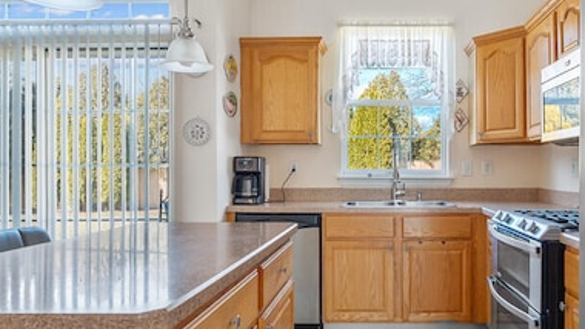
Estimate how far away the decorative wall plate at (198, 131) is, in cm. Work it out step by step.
Endpoints: (197, 116), (197, 146)
True size ≈ 19.7 cm
Apparent size = 146 - 116 = 30 px
Focal length ≈ 530 px
Depth = focal length * true size / apparent size = 530 * 19.7 / 30 = 348.0 cm
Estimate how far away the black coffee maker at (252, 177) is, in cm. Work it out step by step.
Endpoints: (249, 155), (249, 204)
True size ≈ 35.1 cm
Apparent size = 204 - 155 = 49 px
Depth = focal length * true size / apparent size = 530 * 35.1 / 49 = 379.7 cm
